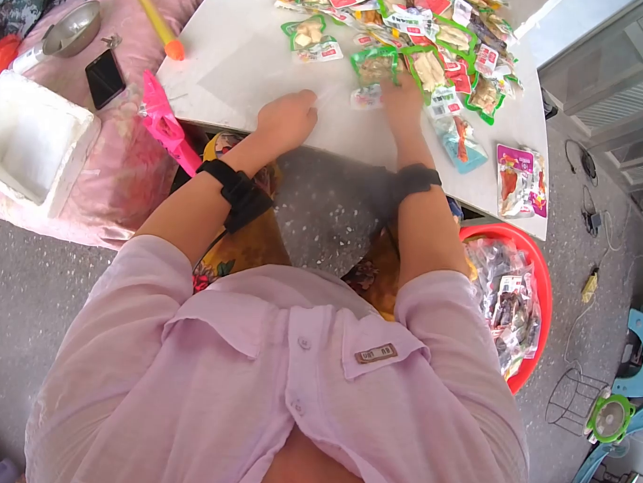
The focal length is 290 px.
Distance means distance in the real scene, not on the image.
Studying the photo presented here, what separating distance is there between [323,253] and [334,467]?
2.391ft

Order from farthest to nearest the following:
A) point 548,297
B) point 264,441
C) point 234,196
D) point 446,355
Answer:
point 548,297, point 234,196, point 446,355, point 264,441

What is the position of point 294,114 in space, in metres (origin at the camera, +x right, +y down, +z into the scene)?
(-0.032, -0.164, 0.346)

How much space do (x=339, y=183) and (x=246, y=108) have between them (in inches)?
20.80

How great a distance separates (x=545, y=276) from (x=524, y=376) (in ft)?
1.24

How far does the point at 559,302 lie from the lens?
3.382 feet

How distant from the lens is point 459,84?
0.44 m

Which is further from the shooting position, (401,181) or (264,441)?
(401,181)

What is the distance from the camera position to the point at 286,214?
875 millimetres

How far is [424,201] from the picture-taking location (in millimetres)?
341

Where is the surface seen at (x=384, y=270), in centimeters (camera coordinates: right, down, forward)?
(10.7, 4.9, 48.0)

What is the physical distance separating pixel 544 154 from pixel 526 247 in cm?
45.7

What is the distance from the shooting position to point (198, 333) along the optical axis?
21.8cm

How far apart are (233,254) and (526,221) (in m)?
0.53

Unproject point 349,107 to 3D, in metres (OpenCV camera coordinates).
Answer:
(0.047, -0.209, 0.415)

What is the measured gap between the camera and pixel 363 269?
1.632ft

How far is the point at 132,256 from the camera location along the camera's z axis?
0.23m

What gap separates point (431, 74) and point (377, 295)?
387 millimetres

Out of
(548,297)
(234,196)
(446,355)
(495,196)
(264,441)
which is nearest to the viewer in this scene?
(264,441)

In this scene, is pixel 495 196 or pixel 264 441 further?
pixel 495 196

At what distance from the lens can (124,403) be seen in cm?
12.2

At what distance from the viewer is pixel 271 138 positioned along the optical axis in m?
0.34

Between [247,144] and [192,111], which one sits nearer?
[247,144]
